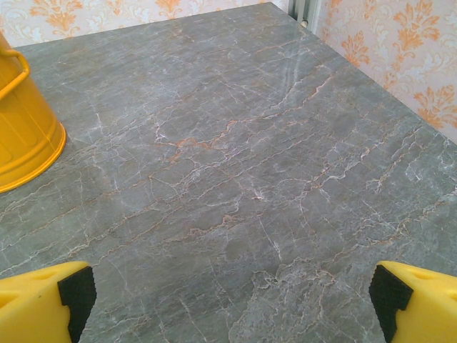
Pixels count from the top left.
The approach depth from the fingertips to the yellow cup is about 12.4 centimetres.
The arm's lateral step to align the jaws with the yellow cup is 14.6 centimetres to the left.
